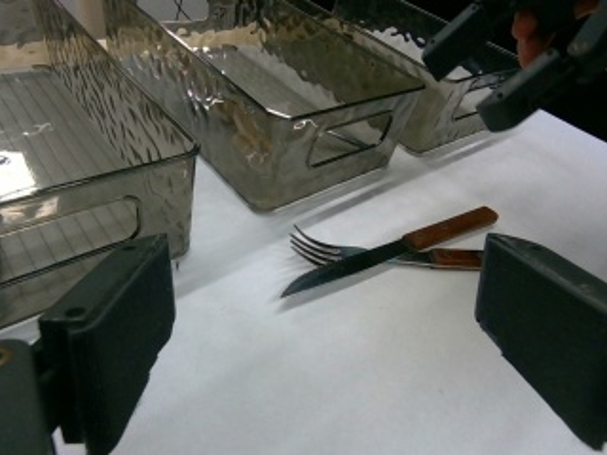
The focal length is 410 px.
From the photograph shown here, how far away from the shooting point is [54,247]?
0.230 meters

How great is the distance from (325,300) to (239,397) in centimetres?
7.7

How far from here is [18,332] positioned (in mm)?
191

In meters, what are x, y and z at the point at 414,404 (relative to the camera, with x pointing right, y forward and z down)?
(0.057, 0.211, 0.091)

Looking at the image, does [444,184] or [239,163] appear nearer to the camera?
[239,163]

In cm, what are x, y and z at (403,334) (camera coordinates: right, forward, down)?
(5.8, 24.2, 6.3)

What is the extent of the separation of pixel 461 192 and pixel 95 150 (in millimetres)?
301

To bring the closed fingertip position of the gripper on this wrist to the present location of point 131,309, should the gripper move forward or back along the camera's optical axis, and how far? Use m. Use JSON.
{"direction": "back", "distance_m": 0.038}

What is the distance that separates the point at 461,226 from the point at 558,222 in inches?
4.60

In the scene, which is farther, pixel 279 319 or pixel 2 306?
pixel 279 319

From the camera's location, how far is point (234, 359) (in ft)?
0.680

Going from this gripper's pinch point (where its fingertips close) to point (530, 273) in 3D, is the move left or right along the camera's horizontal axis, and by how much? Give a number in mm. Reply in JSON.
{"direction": "right", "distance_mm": 36}

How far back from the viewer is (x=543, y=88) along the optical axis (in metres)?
0.200

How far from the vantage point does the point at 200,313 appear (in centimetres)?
22.2

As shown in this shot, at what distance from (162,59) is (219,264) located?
6.88 inches

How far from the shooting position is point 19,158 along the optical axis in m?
0.274

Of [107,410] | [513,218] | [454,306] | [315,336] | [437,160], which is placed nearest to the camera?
[107,410]

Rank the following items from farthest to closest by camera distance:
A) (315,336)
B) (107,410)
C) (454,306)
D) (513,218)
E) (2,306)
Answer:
1. (513,218)
2. (454,306)
3. (315,336)
4. (2,306)
5. (107,410)

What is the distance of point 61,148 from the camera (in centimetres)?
29.1

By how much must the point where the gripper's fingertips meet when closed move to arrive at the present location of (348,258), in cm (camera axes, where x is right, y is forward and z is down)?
(2.2, 15.1, 1.2)

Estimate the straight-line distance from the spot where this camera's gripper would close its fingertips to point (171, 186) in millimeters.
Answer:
117

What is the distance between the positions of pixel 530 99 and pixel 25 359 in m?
0.223

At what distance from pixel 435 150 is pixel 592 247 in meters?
0.158

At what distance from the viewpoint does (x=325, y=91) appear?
405 millimetres

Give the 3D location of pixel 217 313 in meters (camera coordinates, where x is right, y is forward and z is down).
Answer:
(-0.047, 0.224, 0.047)

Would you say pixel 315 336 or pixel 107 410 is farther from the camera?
pixel 315 336

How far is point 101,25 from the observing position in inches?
14.76
